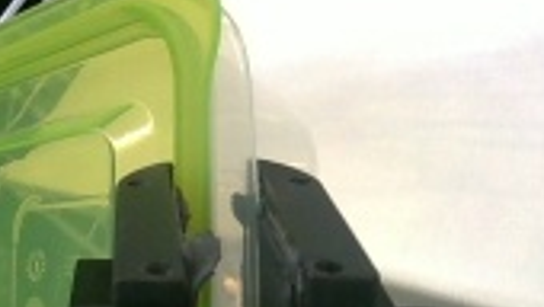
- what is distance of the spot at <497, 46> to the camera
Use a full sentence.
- The depth of the spot at <497, 46> is 7.9 in.
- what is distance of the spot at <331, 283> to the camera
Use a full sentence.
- The depth of the spot at <331, 283> is 3.1 in.
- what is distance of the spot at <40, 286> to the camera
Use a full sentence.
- The depth of the spot at <40, 286> is 7.3 in.
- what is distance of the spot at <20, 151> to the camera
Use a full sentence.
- The depth of the spot at <20, 151> is 7.8 in.
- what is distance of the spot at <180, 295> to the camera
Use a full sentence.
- The depth of the spot at <180, 295> is 3.0 in.
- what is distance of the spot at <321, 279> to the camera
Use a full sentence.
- The depth of the spot at <321, 279> is 3.1 in.
